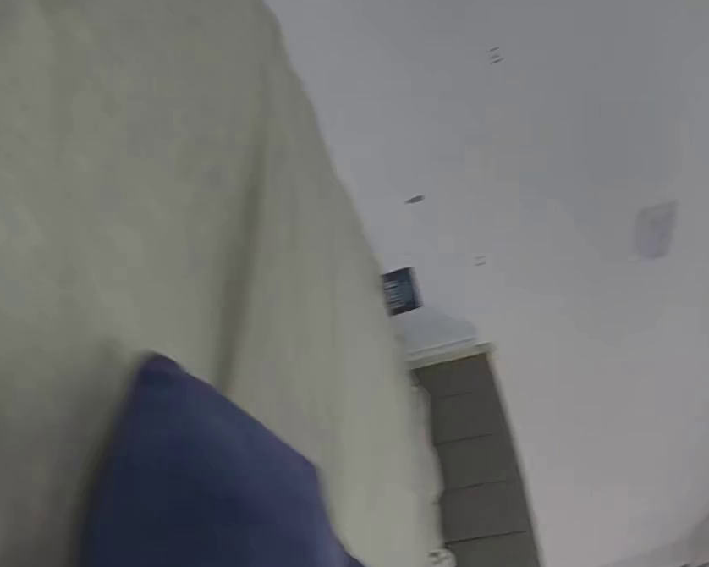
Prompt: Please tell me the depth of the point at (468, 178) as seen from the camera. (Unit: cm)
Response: about 131.1 centimeters

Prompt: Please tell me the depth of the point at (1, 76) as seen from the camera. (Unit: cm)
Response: about 11.7 centimeters

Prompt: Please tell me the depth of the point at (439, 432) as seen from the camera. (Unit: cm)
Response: about 135.4 centimeters

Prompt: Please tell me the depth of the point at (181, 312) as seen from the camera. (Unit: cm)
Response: about 20.5 centimeters

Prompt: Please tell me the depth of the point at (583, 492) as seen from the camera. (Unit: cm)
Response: about 259.9 centimeters

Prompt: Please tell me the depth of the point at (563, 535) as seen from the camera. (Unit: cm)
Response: about 263.1 centimeters

